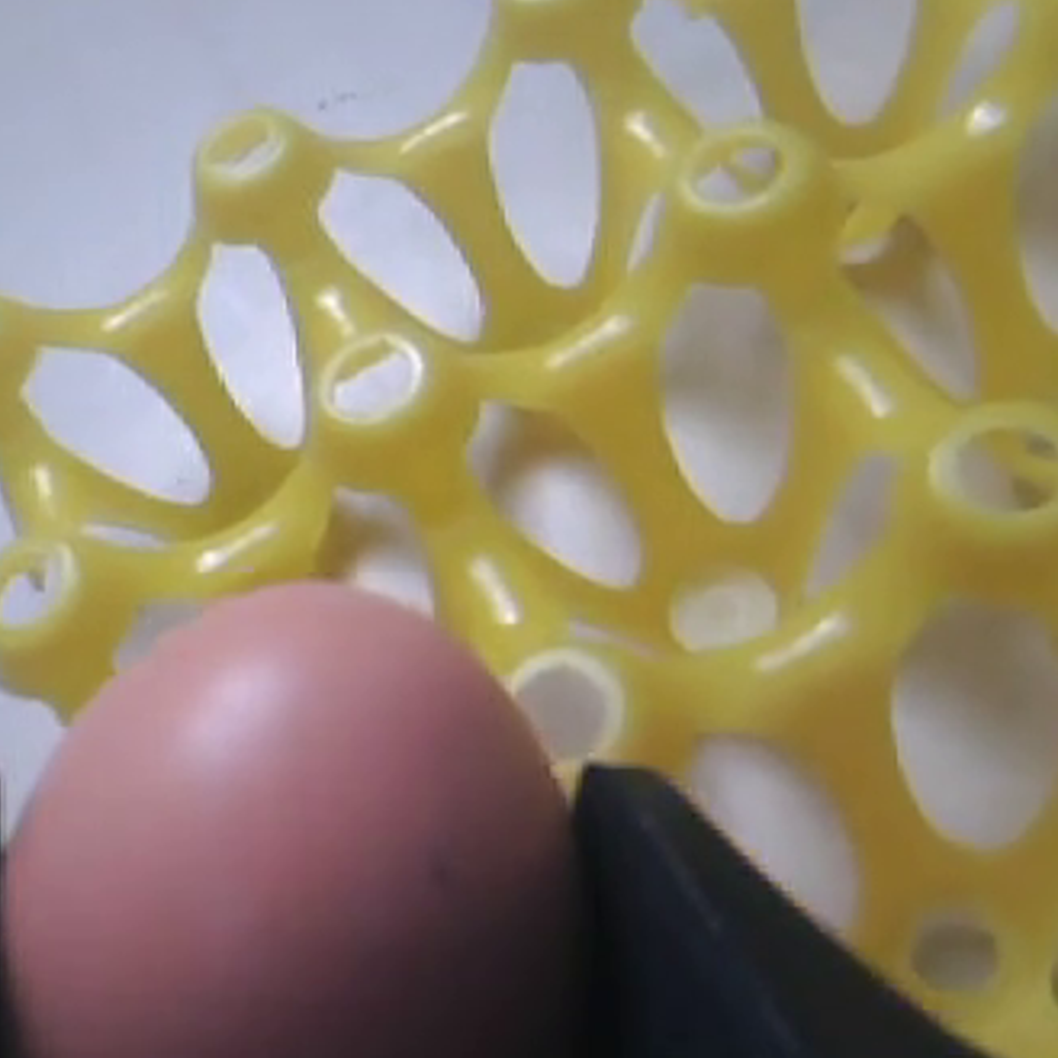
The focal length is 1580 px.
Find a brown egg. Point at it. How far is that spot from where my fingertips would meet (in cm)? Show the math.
Where the fingertips would meet: pixel (294, 875), depth ~ 12.0 cm
Brown egg: pixel (287, 914), depth ~ 9.8 cm
Forward = object depth - fingertip depth = 9.8 - 12.0 = -2.2 cm
Right of the fingertips ~ 0.0 cm
Down from the fingertips ~ -0.3 cm
Total distance = sqrt(forward**2 + right**2 + down**2) = sqrt((-2.2)**2 + 0.0**2 + (-0.3)**2) = 2.2 cm
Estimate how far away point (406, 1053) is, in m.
0.098
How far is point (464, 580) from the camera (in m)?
0.181
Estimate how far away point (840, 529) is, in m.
0.184
